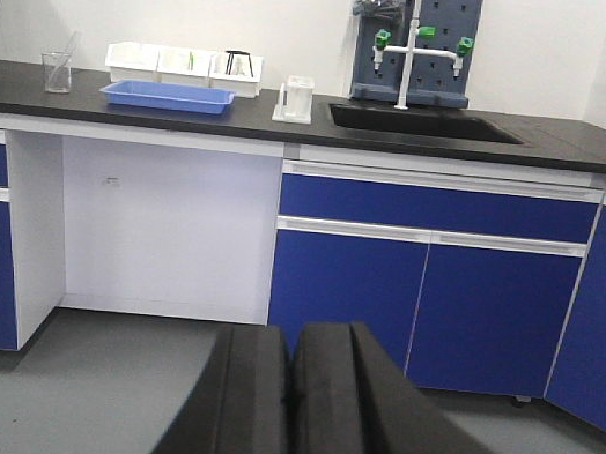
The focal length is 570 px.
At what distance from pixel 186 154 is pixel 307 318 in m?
0.63

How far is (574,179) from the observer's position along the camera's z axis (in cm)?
140.7

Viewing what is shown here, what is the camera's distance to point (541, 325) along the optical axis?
1540 millimetres

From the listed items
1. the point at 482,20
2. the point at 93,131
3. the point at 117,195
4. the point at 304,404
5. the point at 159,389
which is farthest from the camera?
the point at 482,20

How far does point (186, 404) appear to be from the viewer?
8.9 cm

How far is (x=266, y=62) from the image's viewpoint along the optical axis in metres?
2.00

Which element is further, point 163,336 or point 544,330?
point 163,336

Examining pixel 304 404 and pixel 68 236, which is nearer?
pixel 304 404

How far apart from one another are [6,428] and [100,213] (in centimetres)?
67.5

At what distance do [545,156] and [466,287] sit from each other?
378mm

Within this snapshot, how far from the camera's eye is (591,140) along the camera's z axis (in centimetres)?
169.1

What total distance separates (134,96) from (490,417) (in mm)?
1287

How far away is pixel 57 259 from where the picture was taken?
1.79 m

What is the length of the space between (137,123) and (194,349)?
79.5 cm

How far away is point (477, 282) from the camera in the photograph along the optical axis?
150.1 cm

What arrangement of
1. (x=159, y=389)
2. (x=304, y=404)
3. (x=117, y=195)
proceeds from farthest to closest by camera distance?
(x=117, y=195), (x=159, y=389), (x=304, y=404)

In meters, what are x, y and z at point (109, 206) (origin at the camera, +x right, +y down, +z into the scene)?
(-0.611, -0.065, 1.807)

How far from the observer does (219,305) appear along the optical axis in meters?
1.94

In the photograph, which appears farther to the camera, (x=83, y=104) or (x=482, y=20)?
(x=482, y=20)

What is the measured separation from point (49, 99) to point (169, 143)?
0.33 m

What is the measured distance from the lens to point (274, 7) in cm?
193.7

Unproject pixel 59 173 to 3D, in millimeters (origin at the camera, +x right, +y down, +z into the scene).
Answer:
(-738, -161, 1736)

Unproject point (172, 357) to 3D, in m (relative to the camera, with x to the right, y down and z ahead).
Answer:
(-0.397, 0.401, 1.766)
